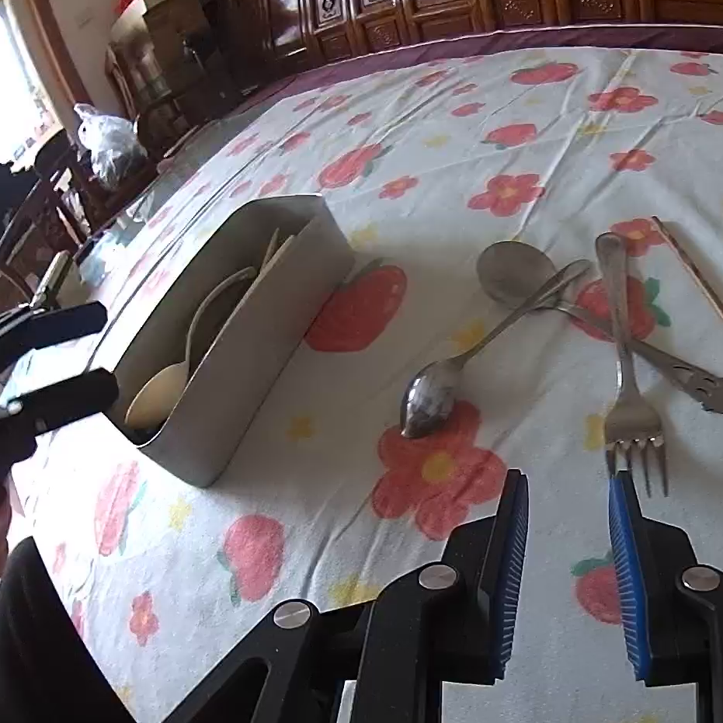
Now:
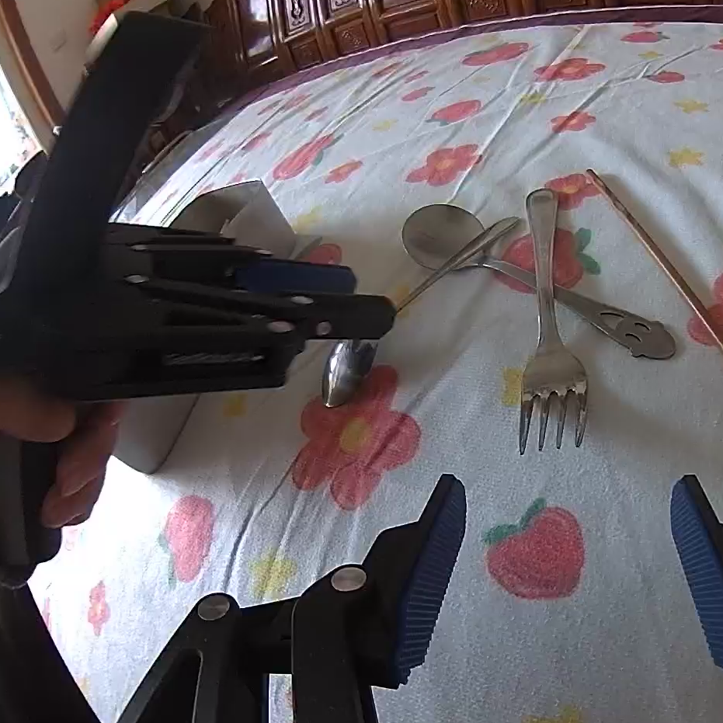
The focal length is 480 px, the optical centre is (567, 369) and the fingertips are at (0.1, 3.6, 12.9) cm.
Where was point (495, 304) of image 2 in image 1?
[573, 349]
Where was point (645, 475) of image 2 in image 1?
[714, 518]
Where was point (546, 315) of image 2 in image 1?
[625, 366]
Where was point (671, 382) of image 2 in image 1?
out of view
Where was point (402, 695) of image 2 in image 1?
[493, 709]
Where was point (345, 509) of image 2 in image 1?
[432, 539]
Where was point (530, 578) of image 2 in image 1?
[614, 606]
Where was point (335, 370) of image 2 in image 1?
[415, 402]
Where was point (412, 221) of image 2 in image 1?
[487, 257]
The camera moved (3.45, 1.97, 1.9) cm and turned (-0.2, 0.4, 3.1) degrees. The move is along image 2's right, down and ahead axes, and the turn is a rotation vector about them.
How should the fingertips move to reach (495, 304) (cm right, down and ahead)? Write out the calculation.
Same point in image 1: (573, 349)
Lens distortion: small
With the camera's turn undone = (573, 349) rotated by (0.2, -0.4, -3.1) degrees = (569, 347)
Shift in x = 569 - 495 = 74 px
Pixels from centre = 569 - 567 = 2 px
Depth = (focal length * move right - pixels from centre * move ahead) / shift = (480 * 3.45 - 2 * 1.9) / 74 = (1656 - 3.8) / 74 = 1652.2 / 74 = 22.3 cm
Right of the camera = (x - centre x) * depth / focal length = (495 - 567) * 22.3 / 480 = -3.3 cm
Down from the camera = (y - centre y) * depth / focal length = (304 - 369) * 22.3 / 480 = -3.0 cm
From the fingertips = (right, down, depth) - fingertips = (-3.3, -3.0, 22.3) - (0.1, 3.6, 12.9) = (-3.4, -6.6, 9.4) cm
If I closed now, would that point be between the fingertips? no
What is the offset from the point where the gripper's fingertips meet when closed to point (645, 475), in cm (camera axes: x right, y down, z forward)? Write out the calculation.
Same point in image 1: (714, 518)
Lens distortion: too large to triangulate
Depth by eye: about 16.5 cm
Right of the camera = (x - centre x) * depth / focal length = (645 - 567) * 16.5 / 480 = 2.7 cm
Down from the camera = (y - centre y) * depth / focal length = (475 - 369) * 16.5 / 480 = 3.6 cm
From the fingertips = (right, down, depth) - fingertips = (2.7, 3.6, 16.5) - (0.1, 3.6, 12.9) = (2.6, 0.0, 3.6) cm
If I closed now, would that point be between the fingertips? no
